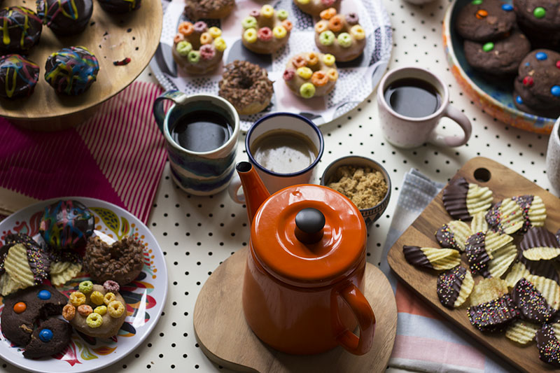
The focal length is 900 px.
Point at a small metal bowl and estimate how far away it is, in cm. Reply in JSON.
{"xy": [361, 163], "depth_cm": 100.8}
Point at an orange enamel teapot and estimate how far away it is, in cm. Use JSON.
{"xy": [304, 268], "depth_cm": 80.4}
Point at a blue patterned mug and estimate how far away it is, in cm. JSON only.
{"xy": [198, 160], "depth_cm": 97.9}
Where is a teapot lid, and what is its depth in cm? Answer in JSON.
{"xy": [308, 235], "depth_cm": 80.5}
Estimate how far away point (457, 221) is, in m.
0.998
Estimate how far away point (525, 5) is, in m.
1.122
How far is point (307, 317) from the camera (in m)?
0.848
